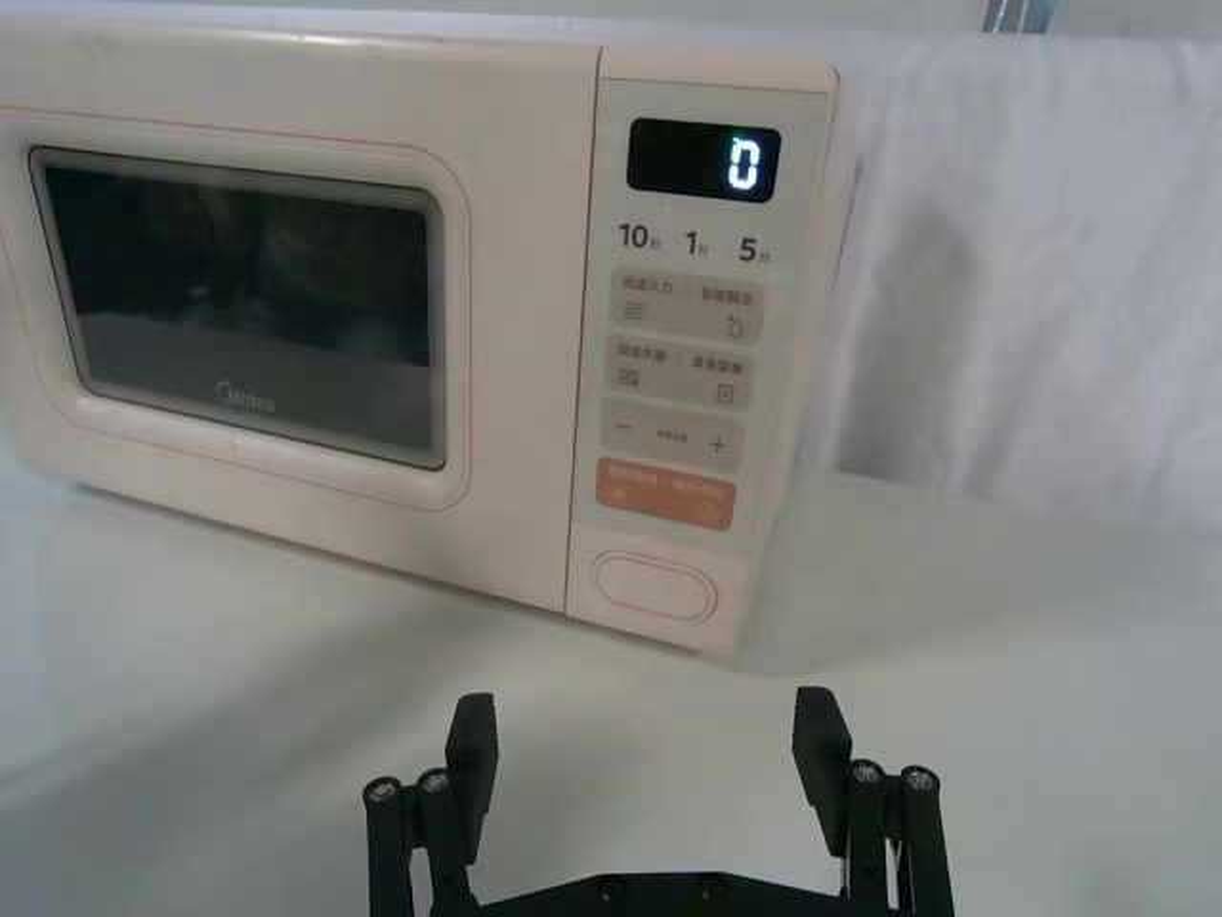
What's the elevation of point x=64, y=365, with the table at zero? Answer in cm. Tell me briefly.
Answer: Relative to the table, the height of point x=64, y=365 is 8.4 cm.
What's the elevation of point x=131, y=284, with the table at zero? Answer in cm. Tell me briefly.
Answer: Relative to the table, the height of point x=131, y=284 is 13.5 cm.
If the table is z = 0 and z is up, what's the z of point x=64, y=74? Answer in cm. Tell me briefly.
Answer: Measured up from the table, point x=64, y=74 is at 22.6 cm.
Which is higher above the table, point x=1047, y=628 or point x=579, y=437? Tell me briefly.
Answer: Of point x=1047, y=628 and point x=579, y=437, point x=579, y=437 is higher.
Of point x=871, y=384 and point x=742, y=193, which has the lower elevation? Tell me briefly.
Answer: The one that's lower is point x=871, y=384.
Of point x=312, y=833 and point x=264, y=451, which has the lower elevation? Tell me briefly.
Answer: Of point x=312, y=833 and point x=264, y=451, point x=312, y=833 is lower.
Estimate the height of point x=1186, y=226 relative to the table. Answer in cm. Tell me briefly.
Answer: Relative to the table, the height of point x=1186, y=226 is 18.8 cm.
